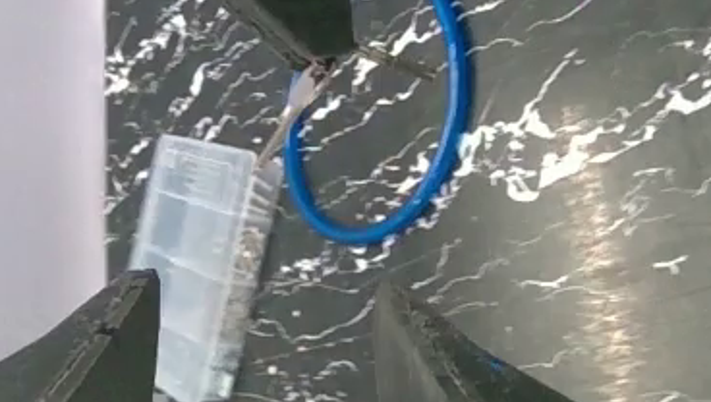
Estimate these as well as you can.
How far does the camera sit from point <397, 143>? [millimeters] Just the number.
577
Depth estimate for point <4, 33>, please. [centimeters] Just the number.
86.7
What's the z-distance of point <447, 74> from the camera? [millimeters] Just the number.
553
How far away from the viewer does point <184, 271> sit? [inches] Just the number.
26.4
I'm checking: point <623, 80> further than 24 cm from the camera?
Yes
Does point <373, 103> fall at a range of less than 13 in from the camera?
No
